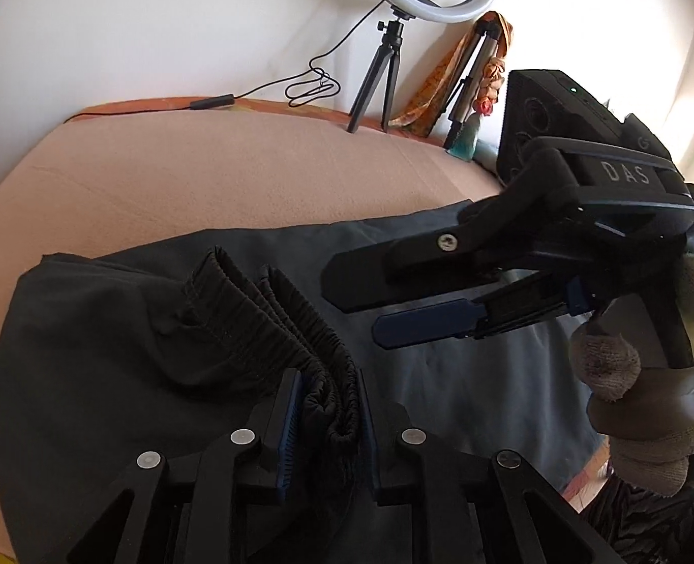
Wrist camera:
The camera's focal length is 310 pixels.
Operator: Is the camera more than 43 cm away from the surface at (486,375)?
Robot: No.
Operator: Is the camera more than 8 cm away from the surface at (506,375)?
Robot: Yes.
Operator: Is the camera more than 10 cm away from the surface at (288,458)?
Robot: No.
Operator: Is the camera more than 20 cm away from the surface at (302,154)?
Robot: Yes.
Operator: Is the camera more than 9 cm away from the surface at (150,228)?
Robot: Yes.
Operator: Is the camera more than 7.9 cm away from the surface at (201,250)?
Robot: Yes.
